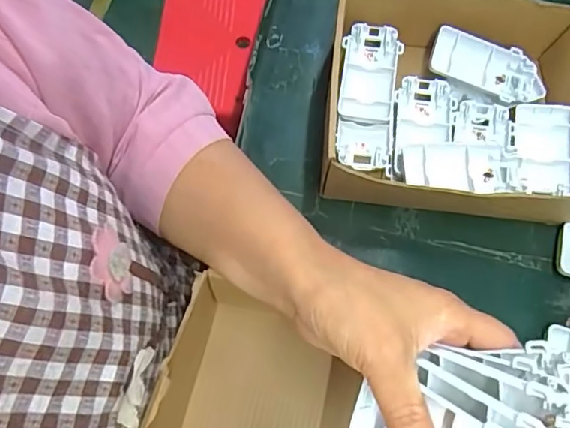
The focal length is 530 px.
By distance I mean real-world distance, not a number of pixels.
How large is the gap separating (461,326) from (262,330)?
164mm

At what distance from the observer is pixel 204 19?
87.6 centimetres

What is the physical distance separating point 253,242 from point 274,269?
2.3 centimetres

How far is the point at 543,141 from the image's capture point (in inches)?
16.85

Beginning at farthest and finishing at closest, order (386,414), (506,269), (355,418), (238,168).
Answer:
(506,269), (238,168), (355,418), (386,414)

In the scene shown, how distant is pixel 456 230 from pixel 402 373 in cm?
19.8

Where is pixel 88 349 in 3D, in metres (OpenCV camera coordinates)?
(-0.095, 0.065, 0.268)

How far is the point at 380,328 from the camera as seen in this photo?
267 millimetres

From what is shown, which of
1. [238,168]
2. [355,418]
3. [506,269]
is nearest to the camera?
[355,418]

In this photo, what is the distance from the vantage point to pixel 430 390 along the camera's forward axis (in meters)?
0.268

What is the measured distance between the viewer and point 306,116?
18.79 inches

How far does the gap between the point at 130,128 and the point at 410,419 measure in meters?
0.248

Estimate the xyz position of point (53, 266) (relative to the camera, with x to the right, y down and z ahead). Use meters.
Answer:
(-0.107, 0.024, 0.252)

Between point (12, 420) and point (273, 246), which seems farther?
point (273, 246)

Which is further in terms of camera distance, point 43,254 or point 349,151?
point 349,151

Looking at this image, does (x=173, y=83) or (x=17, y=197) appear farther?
(x=173, y=83)

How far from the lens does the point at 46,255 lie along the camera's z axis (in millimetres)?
248

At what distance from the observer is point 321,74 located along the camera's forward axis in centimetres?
48.9

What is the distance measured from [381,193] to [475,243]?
0.096m

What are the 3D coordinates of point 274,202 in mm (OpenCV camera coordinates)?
(-7, -8, 331)

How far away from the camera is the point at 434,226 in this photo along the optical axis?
431 mm

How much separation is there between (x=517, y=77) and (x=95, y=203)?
0.376 meters

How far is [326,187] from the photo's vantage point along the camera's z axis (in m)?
0.417
